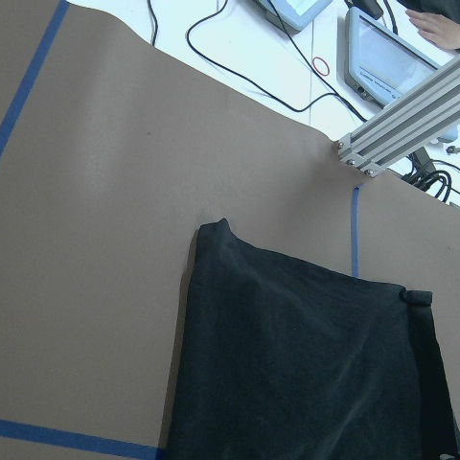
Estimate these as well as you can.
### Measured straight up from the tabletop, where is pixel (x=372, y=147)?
45 mm

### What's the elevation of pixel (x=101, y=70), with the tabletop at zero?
0 mm

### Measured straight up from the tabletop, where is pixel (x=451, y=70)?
169 mm

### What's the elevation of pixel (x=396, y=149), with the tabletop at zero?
61 mm

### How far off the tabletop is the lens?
355 mm

